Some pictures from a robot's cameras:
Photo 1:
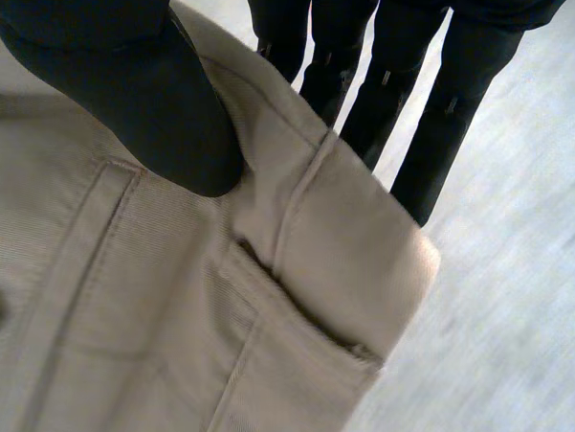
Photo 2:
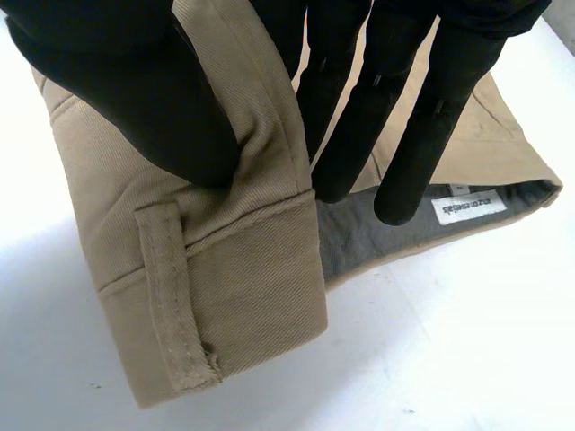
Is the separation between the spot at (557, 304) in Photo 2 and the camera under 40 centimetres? yes
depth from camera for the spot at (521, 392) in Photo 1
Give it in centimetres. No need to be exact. about 77 centimetres
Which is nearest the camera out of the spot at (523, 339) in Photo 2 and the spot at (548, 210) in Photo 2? the spot at (523, 339) in Photo 2
